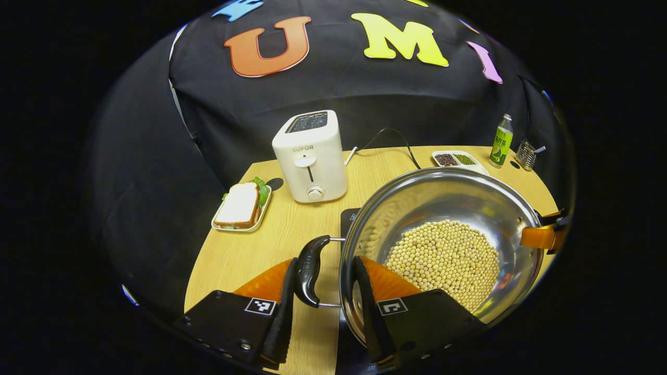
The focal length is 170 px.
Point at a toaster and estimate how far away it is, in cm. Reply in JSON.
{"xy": [306, 139], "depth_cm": 24.1}
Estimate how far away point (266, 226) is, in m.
0.300
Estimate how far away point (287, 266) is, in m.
0.123
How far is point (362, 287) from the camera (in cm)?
9.3
